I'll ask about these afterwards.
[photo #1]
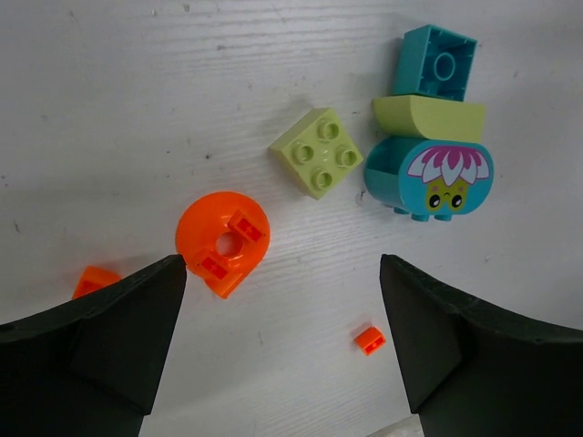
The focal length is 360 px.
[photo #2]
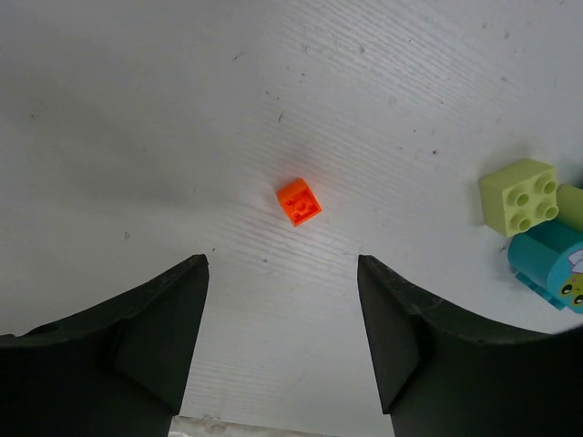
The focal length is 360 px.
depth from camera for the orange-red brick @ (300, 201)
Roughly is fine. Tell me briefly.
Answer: Around 17 cm.
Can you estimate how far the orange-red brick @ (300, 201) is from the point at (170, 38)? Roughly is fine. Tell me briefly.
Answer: I get 9 cm.
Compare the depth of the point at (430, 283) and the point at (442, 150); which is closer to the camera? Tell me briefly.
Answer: Pretty sure it's the point at (442, 150).
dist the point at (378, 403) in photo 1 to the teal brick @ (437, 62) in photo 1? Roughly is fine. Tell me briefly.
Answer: It's about 23 cm.
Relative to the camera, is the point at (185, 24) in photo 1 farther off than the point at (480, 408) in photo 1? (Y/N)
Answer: Y.
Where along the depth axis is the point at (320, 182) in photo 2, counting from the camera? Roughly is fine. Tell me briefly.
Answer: The depth is 18 cm.
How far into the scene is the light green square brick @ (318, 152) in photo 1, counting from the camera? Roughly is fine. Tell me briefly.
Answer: It's roughly 17 cm from the lens.
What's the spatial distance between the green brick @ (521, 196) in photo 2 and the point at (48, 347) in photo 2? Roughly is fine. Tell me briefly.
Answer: The distance is about 21 cm.
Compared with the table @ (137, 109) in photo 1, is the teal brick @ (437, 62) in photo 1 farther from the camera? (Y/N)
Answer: Y.
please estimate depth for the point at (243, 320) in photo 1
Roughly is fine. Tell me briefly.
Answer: Estimated at 20 cm.
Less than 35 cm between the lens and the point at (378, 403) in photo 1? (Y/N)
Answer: Y.
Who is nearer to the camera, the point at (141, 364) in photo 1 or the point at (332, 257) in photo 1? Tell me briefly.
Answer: That's the point at (141, 364) in photo 1.
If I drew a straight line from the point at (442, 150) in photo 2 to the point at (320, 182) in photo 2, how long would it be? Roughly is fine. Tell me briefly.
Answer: I'd say 7 cm.
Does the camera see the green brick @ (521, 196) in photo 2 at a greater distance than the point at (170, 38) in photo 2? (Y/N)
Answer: Y.
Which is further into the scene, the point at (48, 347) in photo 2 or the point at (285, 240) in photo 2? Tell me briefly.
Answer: The point at (285, 240) in photo 2.
